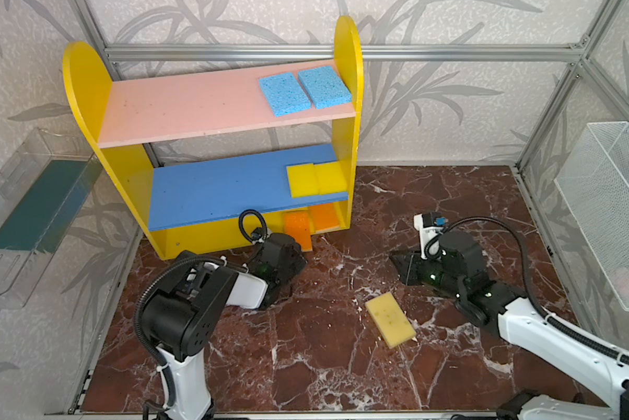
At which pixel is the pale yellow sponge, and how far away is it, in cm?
(387, 315), 89.9 cm
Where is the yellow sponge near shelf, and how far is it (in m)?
(331, 180), 0.973 m
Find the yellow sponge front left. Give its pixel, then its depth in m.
(303, 180), 0.969 m
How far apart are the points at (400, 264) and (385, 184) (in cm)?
40.8
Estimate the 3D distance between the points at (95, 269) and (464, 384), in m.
0.907
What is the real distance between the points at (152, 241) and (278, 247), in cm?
36.8
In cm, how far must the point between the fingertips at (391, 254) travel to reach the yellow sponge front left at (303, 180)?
28.7
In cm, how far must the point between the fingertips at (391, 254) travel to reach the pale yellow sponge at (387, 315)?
15.9
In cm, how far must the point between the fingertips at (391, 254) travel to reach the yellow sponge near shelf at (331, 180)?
24.8
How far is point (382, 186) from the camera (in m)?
1.187
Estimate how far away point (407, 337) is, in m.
0.885
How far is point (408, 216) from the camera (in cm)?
110.9
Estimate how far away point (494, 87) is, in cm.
107.7
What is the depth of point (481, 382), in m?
0.828
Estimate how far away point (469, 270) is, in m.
0.637
